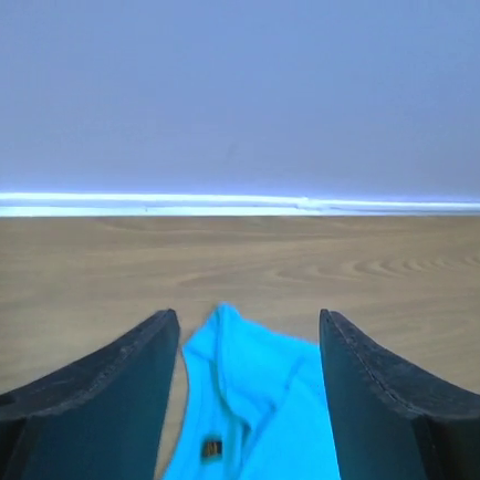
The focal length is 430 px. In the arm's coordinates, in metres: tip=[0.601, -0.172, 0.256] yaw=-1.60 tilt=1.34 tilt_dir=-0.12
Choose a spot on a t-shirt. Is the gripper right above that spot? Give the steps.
T-shirt: at (253, 465)
Spot straight below the gripper: (162, 406)
Gap right in the image ≈ 0.076 m
Gap up in the image ≈ -0.044 m
Image right, in the arm's axes = (cos(yaw), sin(yaw)) = (cos(-1.60), sin(-1.60)) = (-0.029, -1.000)
Image up, in the arm's axes = (-sin(yaw), cos(yaw)) = (1.000, -0.029)
Move = gap right * image right + gap up * image up = 0.076 * (-0.029, -1.000) + (-0.044) * (1.000, -0.029) = (-0.046, -0.075) m
Target = tip + move = (0.601, -0.172) + (-0.046, -0.075) = (0.555, -0.247) m
Distance to move = sqrt((-0.046)^2 + (-0.075)^2) = 0.088 m
Lined up (within 0.02 m)? 0.088 >= 0.02, so no
